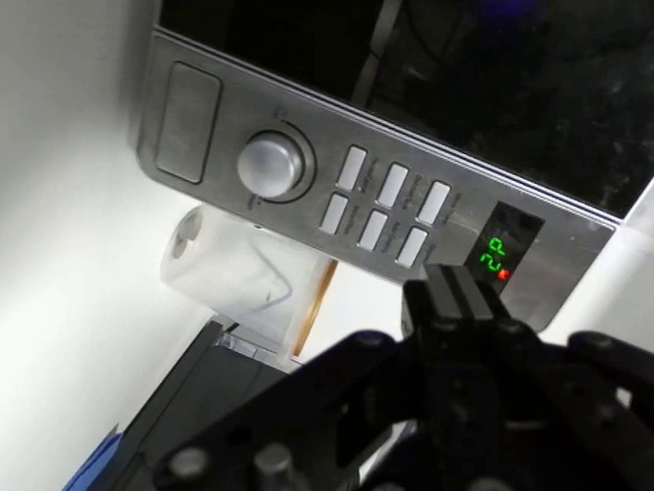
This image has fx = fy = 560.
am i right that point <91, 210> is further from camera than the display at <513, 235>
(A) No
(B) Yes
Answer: B
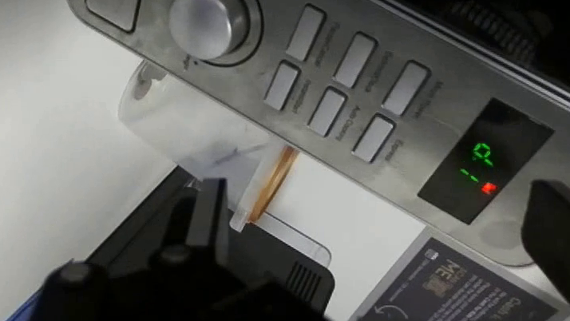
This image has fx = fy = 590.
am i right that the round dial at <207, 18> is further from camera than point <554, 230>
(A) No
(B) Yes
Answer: B
